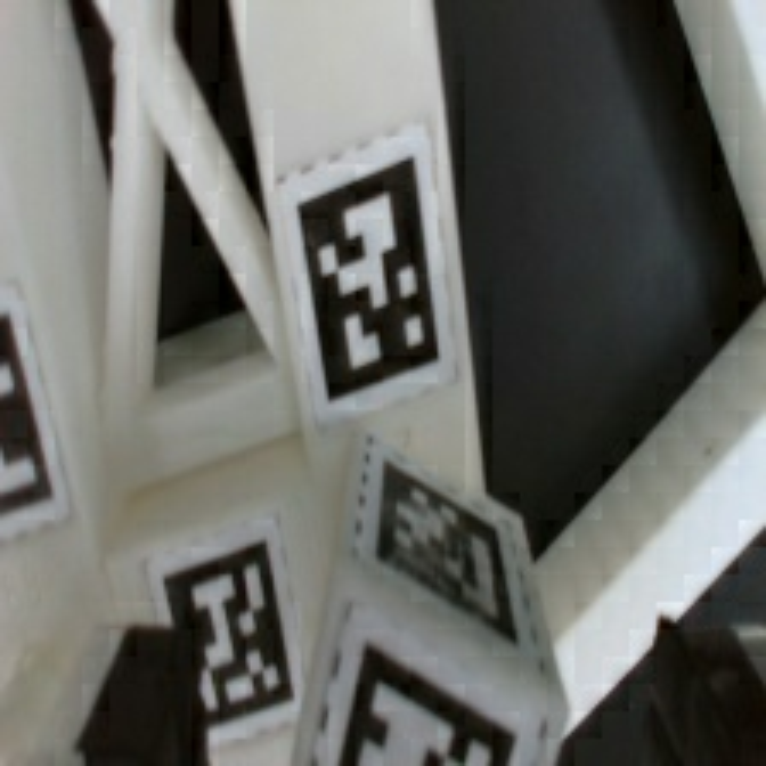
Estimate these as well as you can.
the square black-and-white tag at <367, 282> broader than 0.062 metres
Return a boolean.
=> false
How far away from the viewer does the square black-and-white tag at <367, 282> sit? (Unit: metres)
=> approx. 0.09 metres
